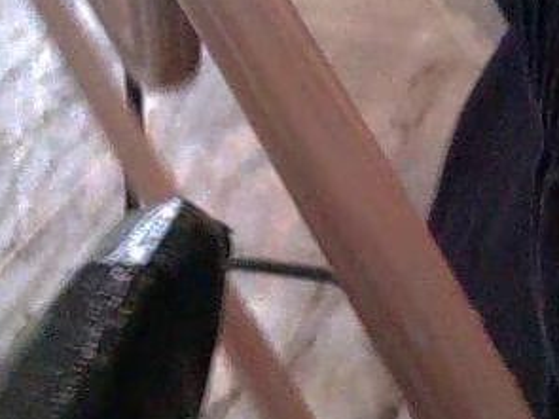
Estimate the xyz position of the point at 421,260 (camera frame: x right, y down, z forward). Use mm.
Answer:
(20, 7, 107)

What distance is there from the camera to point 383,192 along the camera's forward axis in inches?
4.39

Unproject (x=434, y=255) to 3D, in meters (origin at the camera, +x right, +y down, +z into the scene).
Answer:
(0.022, 0.007, 0.108)

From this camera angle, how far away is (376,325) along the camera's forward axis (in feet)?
0.358

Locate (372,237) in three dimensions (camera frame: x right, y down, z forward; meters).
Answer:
(0.013, 0.004, 0.109)

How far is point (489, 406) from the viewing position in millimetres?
96

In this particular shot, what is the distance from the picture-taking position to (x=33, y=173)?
93.2 centimetres

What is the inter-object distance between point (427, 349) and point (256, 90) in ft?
0.155

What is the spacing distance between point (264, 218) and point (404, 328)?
820mm

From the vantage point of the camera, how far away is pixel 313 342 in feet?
2.767

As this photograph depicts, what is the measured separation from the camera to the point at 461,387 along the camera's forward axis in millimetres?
99

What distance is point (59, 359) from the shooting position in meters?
0.064

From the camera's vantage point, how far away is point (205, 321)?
0.095 metres

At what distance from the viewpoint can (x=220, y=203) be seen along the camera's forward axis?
934 mm
